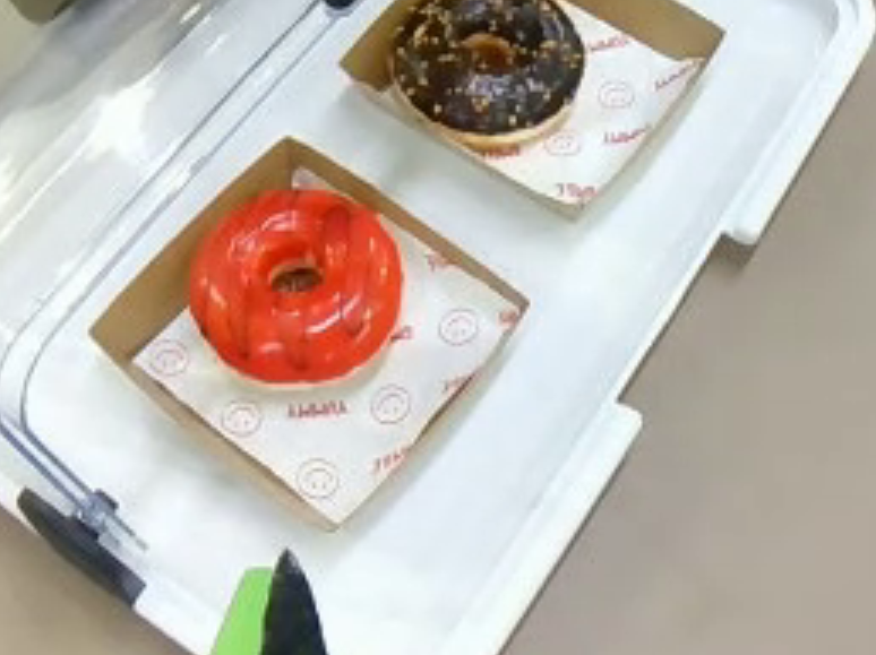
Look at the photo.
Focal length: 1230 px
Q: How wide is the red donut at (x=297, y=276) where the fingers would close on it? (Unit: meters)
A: Around 0.089 meters
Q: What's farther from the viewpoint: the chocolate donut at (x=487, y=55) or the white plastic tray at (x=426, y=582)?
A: The chocolate donut
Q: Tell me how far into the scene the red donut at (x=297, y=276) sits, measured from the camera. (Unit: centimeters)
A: Around 51.8 centimeters
